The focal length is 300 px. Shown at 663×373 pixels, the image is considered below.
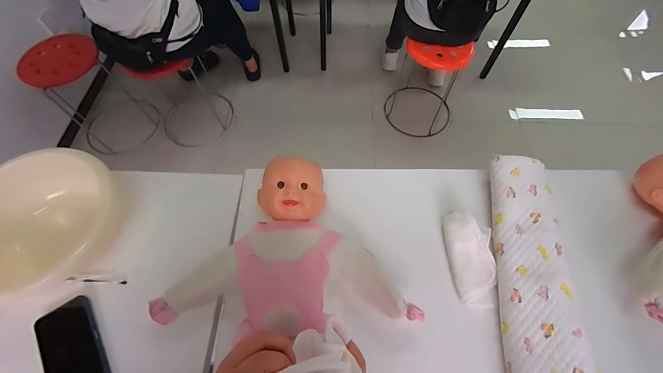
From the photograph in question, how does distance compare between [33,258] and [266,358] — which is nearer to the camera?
[266,358]

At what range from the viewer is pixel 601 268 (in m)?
0.524

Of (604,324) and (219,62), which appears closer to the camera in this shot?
(604,324)

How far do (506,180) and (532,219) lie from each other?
3.04 inches

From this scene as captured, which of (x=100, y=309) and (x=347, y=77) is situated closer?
(x=100, y=309)

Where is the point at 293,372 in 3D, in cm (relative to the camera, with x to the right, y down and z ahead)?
(-3.4, 16.7, 26.6)

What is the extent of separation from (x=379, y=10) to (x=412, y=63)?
2.136 feet

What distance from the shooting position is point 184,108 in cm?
160.7

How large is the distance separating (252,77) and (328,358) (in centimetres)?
171.9

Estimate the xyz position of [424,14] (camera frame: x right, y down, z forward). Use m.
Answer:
(0.352, -0.657, 1.127)

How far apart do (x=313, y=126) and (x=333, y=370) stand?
151.5cm

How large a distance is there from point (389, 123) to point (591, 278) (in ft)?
3.884

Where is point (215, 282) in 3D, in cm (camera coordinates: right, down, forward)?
(-19.0, 15.6, 48.5)

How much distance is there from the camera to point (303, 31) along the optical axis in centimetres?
183.5

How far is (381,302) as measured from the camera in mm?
449

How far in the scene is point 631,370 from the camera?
45.2 centimetres

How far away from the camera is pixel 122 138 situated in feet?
4.940

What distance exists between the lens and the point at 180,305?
45.5 centimetres

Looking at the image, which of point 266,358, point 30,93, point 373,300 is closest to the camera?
point 266,358

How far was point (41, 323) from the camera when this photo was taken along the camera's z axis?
46.3cm

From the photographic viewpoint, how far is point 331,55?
1.823m

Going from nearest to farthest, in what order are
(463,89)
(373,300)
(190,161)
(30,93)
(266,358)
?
(266,358), (373,300), (30,93), (190,161), (463,89)

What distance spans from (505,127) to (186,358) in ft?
6.050
